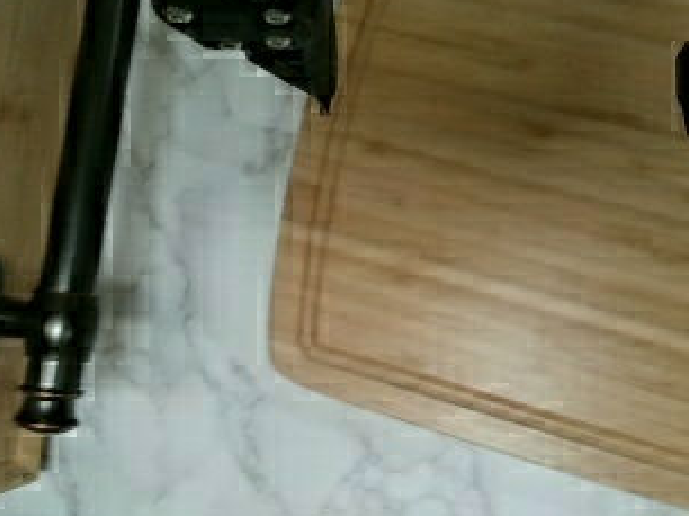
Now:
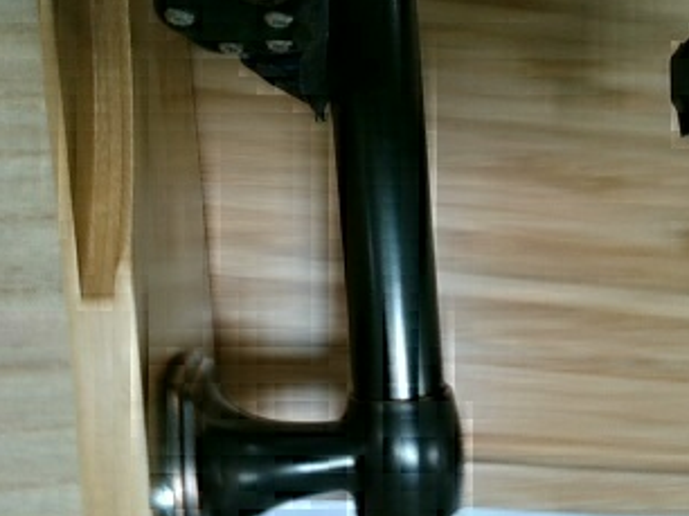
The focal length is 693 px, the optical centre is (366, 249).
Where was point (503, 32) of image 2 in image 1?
[620, 139]
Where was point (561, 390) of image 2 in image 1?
[624, 400]
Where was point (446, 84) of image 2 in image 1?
[573, 169]
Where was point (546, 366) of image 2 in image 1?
[615, 379]
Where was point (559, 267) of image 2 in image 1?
[637, 309]
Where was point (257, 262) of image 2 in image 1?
[422, 266]
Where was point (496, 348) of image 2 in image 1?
[579, 358]
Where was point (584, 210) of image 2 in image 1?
[662, 272]
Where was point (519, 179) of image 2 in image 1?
[616, 241]
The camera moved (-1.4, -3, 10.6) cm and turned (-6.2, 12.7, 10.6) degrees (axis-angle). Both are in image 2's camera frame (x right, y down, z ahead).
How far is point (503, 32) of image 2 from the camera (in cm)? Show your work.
Match in image 1: (620, 139)
Lens distortion: small
Without the rotation = (620, 139) rotated by (6.2, -12.7, -10.6) degrees = (431, 38)
Parallax in x = 431 - 503 = -72 px
Pixels from centre = 431 - 366 = 65 px
Depth = (focal length * move right - pixels from centre * move ahead) / parallax = (693 * (-1.4) - 65 * 10.6) / (-72) = (-970.2 - 689) / (-72) = -1659.2 / (-72) = 23.0 cm
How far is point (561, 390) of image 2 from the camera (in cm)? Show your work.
Match in image 1: (624, 400)
Lens distortion: small
Without the rotation = (624, 400) rotated by (6.2, -12.7, -10.6) degrees = (473, 284)
Parallax in y = 284 - 390 = -106 px
Pixels from centre = 284 - 249 = 35 px
Depth = (focal length * move down - pixels from centre * move ahead) / parallax = (693 * (-3) - 35 * 10.6) / (-106) = (-2079 - 371) / (-106) = -2450 / (-106) = 23.1 cm
